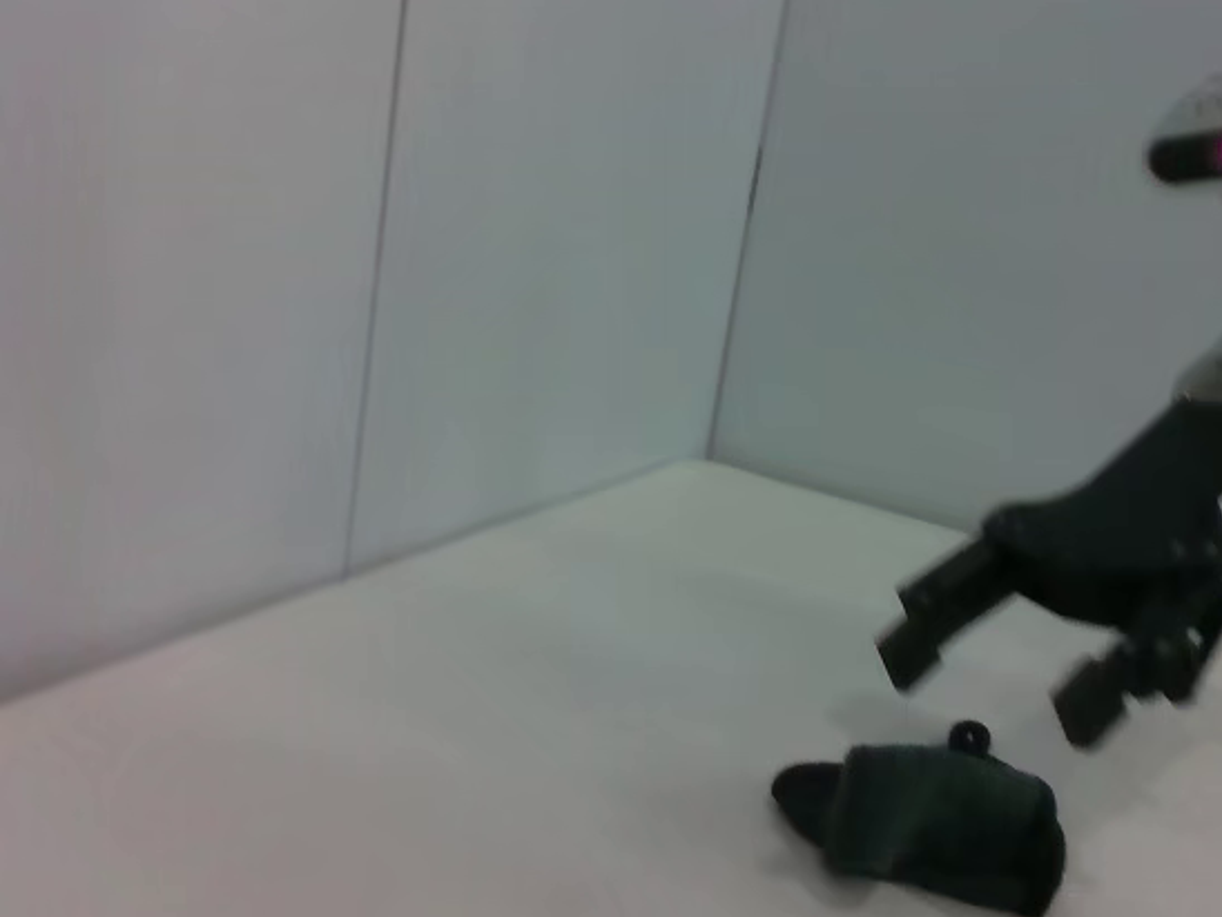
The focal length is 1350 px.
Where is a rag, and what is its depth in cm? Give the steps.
Pixel: (926, 822)
Opposite edges: (781, 771), (1064, 835)
Apparent size = √((1064 − 781)² + (835 − 771)²) = 290 px
Actual size ≈ 10.3 cm
Depth = focal length × actual size ÷ apparent size = 1350 × 10.3 ÷ 290 = 47.9 cm
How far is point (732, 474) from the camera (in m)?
0.97
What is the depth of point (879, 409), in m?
0.94
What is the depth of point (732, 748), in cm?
55.1
